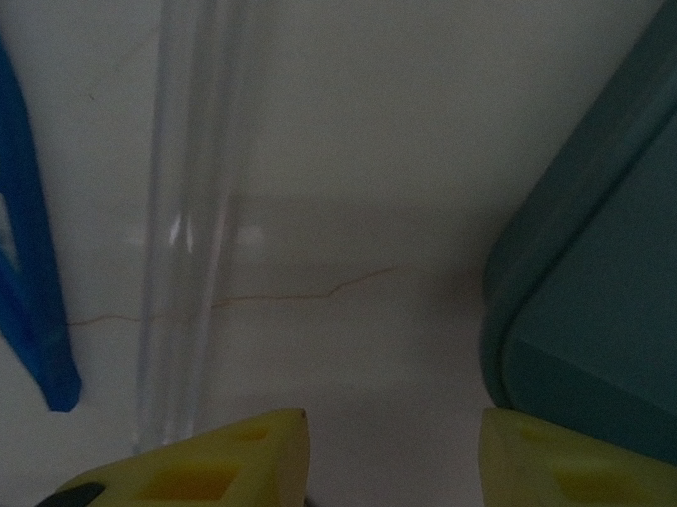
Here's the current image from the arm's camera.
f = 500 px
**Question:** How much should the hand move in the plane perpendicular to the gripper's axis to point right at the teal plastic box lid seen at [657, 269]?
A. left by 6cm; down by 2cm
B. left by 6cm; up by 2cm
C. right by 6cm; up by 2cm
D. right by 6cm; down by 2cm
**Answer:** C

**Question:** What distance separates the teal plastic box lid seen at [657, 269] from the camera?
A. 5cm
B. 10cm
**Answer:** B

